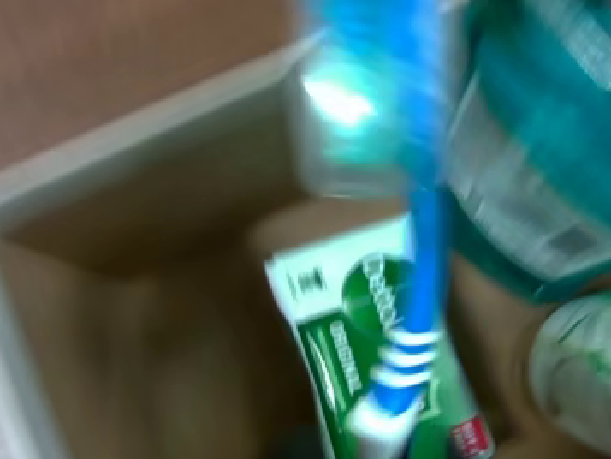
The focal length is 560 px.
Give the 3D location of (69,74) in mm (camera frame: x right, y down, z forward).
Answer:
(-104, -69, 268)

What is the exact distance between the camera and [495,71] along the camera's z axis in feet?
0.381

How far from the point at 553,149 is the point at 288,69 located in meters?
0.066

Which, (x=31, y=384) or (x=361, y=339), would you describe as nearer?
(x=31, y=384)

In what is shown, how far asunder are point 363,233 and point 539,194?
3.22 inches

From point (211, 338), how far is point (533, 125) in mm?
158

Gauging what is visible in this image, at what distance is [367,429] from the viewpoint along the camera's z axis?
8.7cm

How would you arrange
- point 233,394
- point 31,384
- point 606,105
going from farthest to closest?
point 233,394 > point 31,384 > point 606,105

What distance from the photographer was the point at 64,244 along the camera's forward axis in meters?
0.172

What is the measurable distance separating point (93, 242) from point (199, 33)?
129 mm

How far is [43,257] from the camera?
0.169m

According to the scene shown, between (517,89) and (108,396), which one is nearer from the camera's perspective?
(517,89)

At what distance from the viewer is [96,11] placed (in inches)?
10.83

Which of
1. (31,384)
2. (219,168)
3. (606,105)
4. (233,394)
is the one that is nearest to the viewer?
(606,105)

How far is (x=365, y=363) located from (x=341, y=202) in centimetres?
7.7

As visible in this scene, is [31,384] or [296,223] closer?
[31,384]

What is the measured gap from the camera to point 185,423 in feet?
0.733

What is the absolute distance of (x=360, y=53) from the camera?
0.083 metres

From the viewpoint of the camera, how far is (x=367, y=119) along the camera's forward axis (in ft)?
0.269

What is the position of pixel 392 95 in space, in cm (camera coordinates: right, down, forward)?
(1.3, -2.0, 8.1)

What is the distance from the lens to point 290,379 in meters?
0.223

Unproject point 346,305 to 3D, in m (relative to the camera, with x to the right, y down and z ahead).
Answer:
(0.015, 0.027, 0.193)

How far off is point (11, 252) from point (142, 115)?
0.399ft
